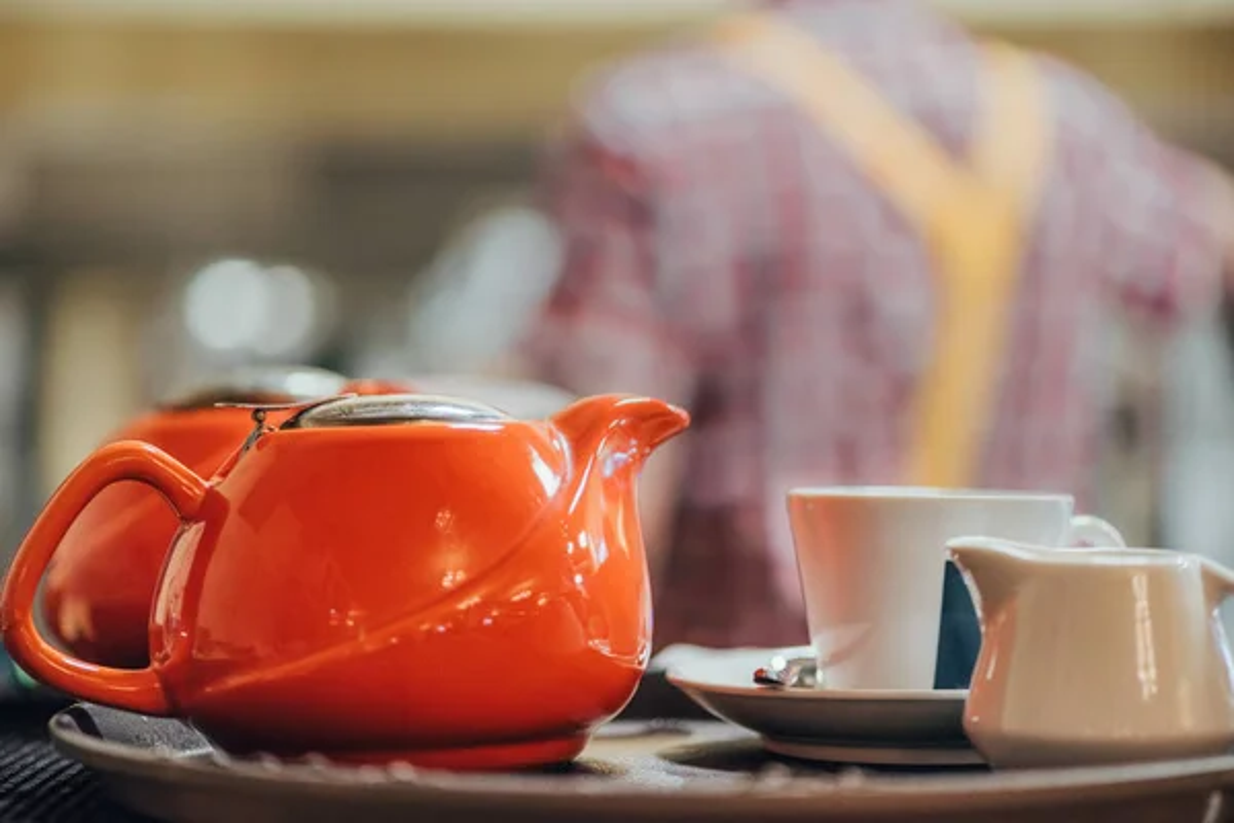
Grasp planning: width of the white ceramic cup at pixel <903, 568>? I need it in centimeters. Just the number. 9.5
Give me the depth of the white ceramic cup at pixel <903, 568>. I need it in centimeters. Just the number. 87.4
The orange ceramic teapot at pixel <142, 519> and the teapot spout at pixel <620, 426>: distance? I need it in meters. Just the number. 0.165
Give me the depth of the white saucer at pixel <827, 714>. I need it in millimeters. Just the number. 853
